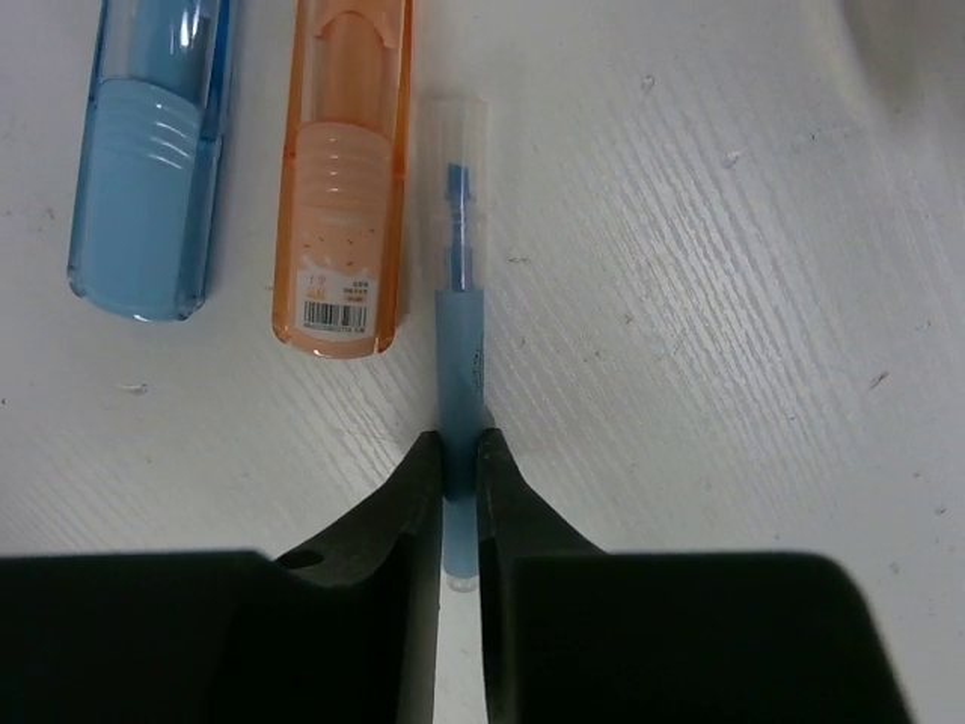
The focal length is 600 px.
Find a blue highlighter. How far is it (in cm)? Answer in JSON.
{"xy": [153, 151], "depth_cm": 11.7}
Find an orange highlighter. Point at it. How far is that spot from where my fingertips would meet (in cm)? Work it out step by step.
Where the fingertips would meet: at (464, 443), depth ≈ 14.9 cm
Orange highlighter: at (344, 181), depth ≈ 11.8 cm
Forward = object depth − fingertip depth = 11.8 − 14.9 = -3.1 cm
Right of the fingertips ≈ -2.3 cm
Down from the fingertips ≈ -5.6 cm
Distance = √(forward² + right² + down²) = √((-3.1)² + (-2.3)² + (-5.6)²) = 6.8 cm
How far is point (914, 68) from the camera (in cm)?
12.0
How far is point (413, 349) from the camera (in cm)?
14.3
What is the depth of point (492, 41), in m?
0.120
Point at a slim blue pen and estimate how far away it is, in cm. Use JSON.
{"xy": [460, 323], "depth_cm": 13.6}
